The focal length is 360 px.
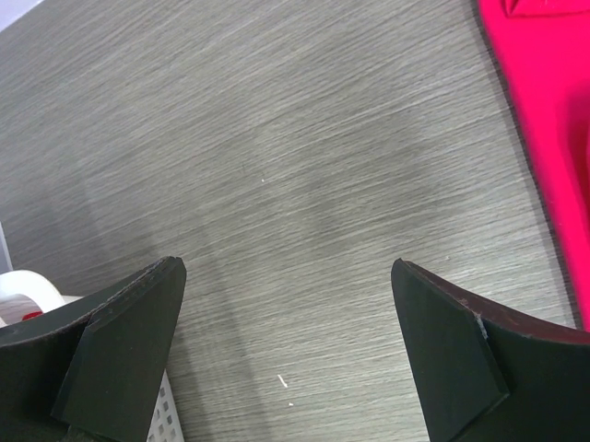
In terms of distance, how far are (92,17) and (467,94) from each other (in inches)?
12.09

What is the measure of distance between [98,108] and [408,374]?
0.321 m

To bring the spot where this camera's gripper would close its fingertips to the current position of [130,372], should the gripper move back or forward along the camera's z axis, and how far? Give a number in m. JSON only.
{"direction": "back", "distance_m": 0.049}

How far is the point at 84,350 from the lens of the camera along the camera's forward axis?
7.8 cm

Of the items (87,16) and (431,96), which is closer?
(431,96)

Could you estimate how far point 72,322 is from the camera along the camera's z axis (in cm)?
8.0

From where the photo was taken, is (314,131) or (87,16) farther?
(87,16)

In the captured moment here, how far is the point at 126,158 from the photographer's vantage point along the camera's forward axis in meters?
0.300

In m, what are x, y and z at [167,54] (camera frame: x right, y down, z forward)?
(-0.101, -0.133, 0.283)

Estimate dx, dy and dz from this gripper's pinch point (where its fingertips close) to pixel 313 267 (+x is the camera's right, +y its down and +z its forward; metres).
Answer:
(0.016, 0.013, 0.103)

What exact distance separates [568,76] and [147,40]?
0.953 ft

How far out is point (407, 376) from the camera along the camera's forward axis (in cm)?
23.5

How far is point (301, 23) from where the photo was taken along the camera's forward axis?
0.813 ft

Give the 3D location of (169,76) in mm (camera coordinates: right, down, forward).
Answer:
(-100, -115, 283)

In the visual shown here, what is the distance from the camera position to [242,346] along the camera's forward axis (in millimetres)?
272

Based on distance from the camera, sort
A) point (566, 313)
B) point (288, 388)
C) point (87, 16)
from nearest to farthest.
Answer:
point (566, 313), point (288, 388), point (87, 16)

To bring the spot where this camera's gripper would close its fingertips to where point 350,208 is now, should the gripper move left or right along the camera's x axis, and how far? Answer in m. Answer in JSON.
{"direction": "right", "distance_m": 0.040}

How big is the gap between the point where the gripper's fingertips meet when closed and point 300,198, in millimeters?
110

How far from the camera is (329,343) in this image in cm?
25.1

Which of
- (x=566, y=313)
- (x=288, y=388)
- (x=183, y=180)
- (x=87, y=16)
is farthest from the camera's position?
(x=87, y=16)

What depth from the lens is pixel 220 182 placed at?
27.3 cm

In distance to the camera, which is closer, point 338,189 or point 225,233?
point 338,189

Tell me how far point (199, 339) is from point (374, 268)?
0.489 feet

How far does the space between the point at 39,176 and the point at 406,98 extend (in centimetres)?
32.7

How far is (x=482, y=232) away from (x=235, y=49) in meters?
0.211

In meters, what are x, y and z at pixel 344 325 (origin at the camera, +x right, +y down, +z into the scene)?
(0.033, 0.070, 0.247)

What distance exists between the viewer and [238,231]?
0.270 metres
